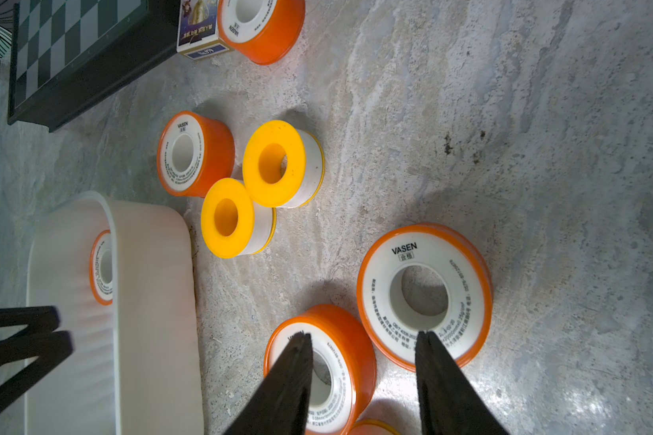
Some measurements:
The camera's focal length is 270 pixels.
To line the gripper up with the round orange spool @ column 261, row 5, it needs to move 7.3 cm left.
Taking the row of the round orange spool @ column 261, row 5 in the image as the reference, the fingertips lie below it.
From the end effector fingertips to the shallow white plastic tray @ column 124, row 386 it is 20.3 cm.
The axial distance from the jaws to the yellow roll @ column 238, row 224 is 10.2 cm.
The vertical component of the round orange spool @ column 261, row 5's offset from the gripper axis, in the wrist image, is 11.6 cm up.
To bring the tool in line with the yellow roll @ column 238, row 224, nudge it left.
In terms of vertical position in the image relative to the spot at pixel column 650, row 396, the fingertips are further up.
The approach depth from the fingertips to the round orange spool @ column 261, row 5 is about 17.1 cm.
